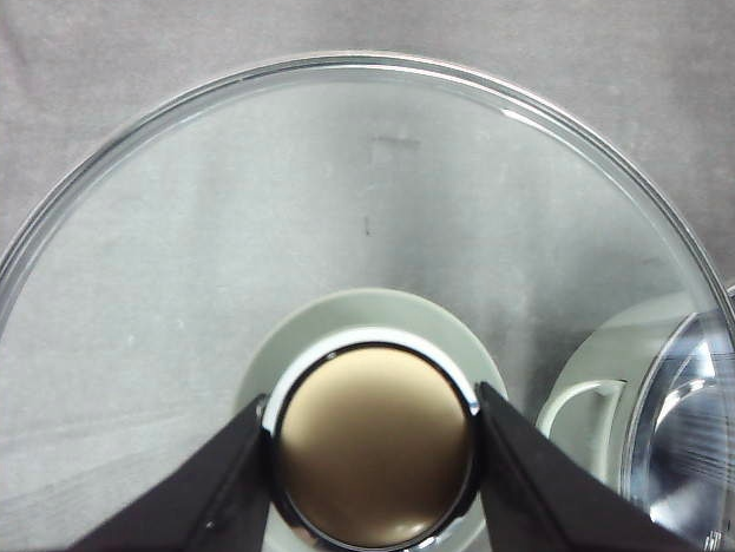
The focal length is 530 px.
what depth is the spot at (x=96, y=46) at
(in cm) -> 45.7
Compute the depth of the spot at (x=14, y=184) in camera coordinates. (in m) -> 0.426
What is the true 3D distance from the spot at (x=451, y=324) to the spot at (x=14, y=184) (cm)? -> 42.7
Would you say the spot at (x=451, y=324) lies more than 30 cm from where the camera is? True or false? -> False.
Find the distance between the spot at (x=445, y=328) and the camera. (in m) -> 0.125
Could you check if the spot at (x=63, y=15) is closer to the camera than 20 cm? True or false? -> False.
